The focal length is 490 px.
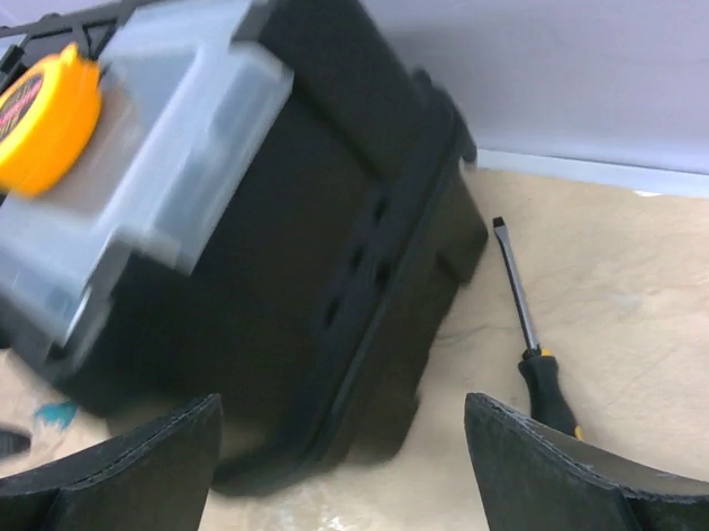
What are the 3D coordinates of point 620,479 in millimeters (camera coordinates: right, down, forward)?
(42, 34, 76)

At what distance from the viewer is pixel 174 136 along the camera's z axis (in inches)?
6.17

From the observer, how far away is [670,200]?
0.919 ft

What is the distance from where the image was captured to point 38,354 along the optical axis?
0.149 m

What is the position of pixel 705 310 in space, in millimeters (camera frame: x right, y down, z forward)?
(177, 23, 246)

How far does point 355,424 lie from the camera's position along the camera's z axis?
0.207 metres

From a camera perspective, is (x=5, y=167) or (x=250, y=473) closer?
(x=5, y=167)

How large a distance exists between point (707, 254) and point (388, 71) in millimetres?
195

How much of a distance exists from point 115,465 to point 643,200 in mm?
303

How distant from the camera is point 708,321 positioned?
244 millimetres

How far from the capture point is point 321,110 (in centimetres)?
18.4

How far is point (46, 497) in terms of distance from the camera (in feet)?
0.195

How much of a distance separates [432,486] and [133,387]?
0.190 meters

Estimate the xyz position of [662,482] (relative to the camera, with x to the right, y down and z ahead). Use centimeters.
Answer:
(4.9, 3.5, 7.8)

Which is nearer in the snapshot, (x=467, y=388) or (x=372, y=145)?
(x=372, y=145)

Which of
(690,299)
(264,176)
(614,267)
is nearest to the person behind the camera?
(264,176)

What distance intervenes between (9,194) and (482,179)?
28.2cm

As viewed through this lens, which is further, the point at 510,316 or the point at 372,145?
the point at 510,316

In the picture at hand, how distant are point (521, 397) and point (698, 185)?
15.6cm

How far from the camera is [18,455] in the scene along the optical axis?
0.782 feet

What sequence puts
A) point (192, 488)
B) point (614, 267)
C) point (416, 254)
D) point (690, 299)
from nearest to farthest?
point (192, 488) < point (416, 254) < point (690, 299) < point (614, 267)

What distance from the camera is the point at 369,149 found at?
0.204 metres

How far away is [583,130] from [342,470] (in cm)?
25.6
